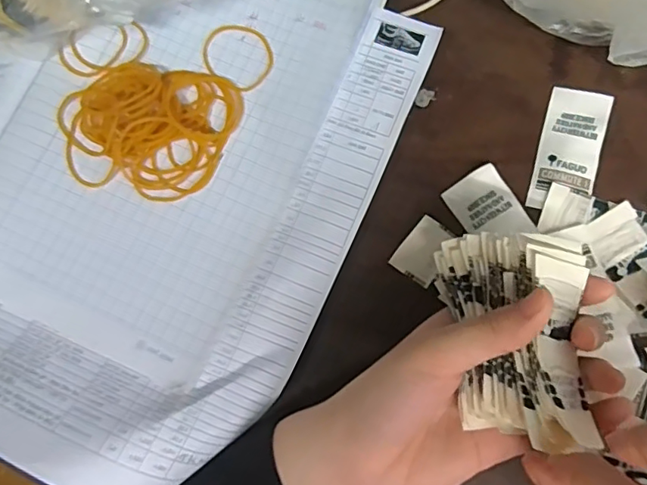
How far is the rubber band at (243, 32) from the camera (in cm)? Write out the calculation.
Opposite edges: (205, 39), (269, 74)
Actual size ≈ 4.3 cm
Apparent size = √((269 − 205)² + (74 − 39)²) = 73 px
Focal length ≈ 540 px
Distance = focal length × actual size / apparent size = 540 × 4.3 / 73 = 31.8 cm
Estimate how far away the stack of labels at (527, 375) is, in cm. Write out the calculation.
Opposite edges: (535, 245), (536, 451)
Actual size ≈ 9.1 cm
Apparent size = √((536 − 535)² + (451 − 245)²) = 206 px
Distance = focal length × actual size / apparent size = 540 × 9.1 / 206 = 23.9 cm
